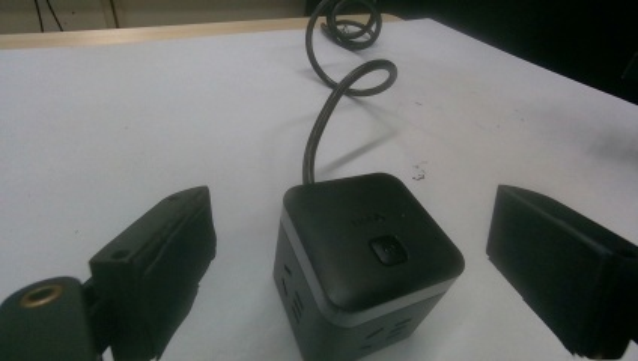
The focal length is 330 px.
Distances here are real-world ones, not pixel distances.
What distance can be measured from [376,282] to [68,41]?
0.42 meters

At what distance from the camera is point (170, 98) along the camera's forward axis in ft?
0.90

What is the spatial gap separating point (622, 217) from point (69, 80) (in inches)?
18.28

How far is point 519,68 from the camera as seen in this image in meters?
0.50

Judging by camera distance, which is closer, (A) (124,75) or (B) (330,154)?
(B) (330,154)

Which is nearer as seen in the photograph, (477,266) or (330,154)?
(477,266)

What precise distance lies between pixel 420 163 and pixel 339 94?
0.317ft

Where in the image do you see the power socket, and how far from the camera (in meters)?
(364, 263), 0.113 meters

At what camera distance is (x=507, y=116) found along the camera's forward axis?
1.185 feet

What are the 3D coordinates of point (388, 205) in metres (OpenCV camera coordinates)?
(0.030, 0.011, 0.136)

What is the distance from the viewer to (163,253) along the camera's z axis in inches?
2.39

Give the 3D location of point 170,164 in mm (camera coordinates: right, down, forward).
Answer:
(-98, -10, 216)

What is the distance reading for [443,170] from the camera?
0.864 feet

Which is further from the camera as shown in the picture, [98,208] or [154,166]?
[154,166]

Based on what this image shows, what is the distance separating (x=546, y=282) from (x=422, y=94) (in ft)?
1.08

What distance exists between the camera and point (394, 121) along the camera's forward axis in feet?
1.02

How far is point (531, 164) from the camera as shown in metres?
0.29

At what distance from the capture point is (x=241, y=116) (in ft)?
0.89
